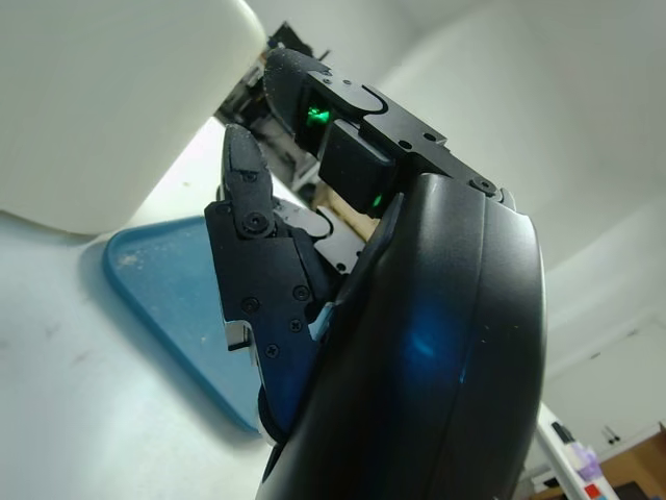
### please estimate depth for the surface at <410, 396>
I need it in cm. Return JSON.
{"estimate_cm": 4.9}

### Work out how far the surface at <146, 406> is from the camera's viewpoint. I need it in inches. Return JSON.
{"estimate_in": 6.4}

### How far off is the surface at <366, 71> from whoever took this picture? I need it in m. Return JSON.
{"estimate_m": 3.769}

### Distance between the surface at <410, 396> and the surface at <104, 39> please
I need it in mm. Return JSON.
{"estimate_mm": 184}

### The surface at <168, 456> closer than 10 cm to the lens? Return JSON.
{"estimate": false}

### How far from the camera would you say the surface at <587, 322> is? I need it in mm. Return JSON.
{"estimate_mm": 3135}

